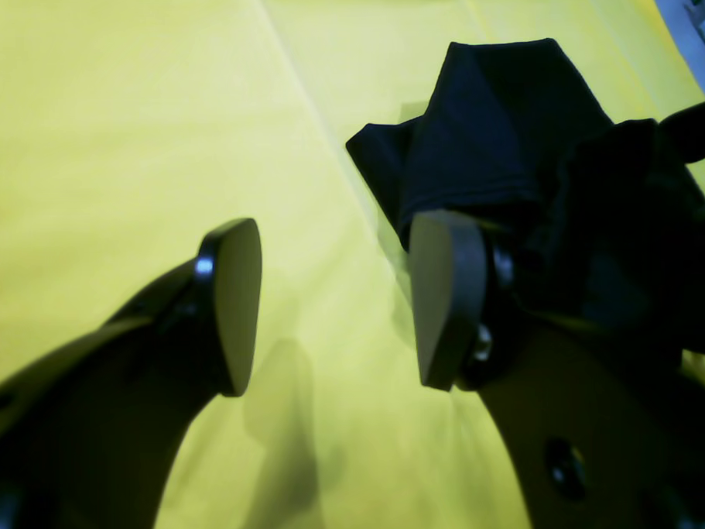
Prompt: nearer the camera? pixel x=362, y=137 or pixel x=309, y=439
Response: pixel x=309, y=439

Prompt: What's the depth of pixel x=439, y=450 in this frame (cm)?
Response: 19.6 cm

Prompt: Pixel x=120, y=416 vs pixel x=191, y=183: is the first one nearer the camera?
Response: yes

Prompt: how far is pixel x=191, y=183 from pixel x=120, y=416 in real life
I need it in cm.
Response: 15.1 cm

